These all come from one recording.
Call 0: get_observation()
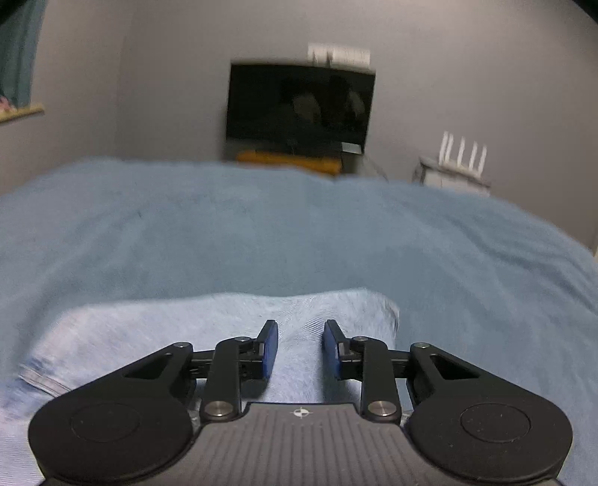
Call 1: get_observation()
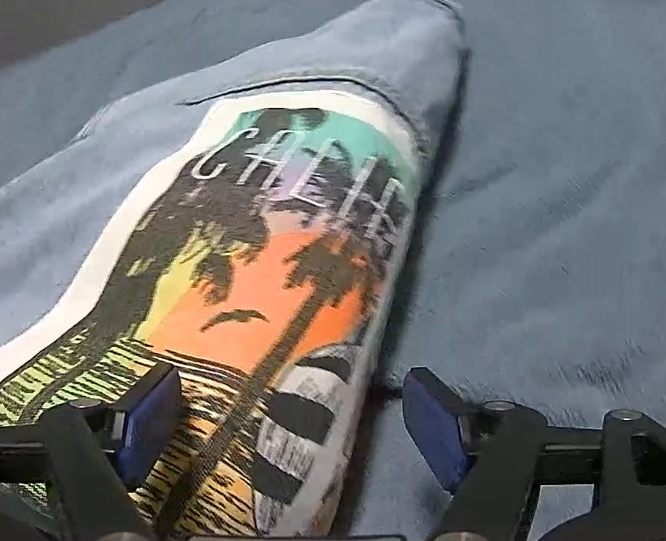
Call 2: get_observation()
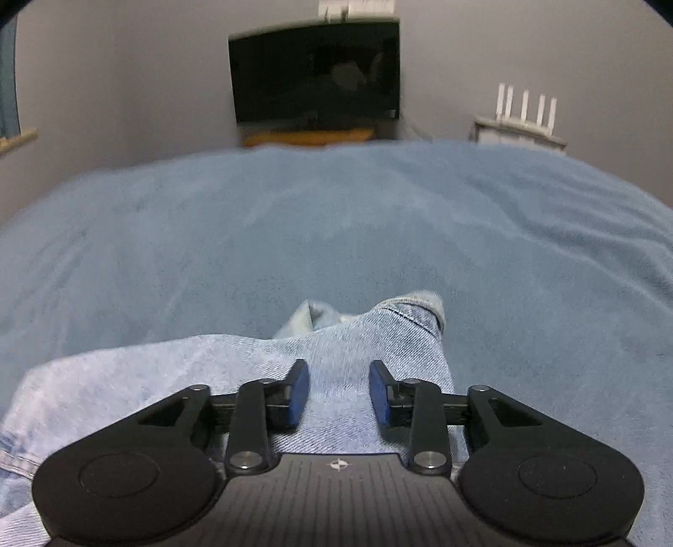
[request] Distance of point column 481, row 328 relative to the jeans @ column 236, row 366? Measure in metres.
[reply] Looks like 0.122 m.
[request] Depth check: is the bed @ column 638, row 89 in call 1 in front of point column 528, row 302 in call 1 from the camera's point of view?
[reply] No
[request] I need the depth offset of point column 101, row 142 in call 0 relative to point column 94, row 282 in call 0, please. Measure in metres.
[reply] 1.329 m behind.
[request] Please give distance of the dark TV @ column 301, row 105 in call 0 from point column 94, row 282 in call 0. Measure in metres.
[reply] My estimate is 1.311 m.
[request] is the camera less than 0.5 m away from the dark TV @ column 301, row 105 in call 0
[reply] No
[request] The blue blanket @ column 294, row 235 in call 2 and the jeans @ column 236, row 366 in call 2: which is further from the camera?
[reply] Probably the blue blanket.
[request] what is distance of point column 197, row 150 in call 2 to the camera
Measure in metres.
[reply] Somewhere near 1.412 m.
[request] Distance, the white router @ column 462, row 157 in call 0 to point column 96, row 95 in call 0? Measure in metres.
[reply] Looks like 2.372 m.
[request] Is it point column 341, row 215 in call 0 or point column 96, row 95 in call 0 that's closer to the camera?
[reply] Should be point column 341, row 215 in call 0.
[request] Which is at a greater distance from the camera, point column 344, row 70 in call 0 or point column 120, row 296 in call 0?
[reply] That would be point column 344, row 70 in call 0.
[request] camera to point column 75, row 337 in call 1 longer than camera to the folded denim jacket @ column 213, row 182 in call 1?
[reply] No
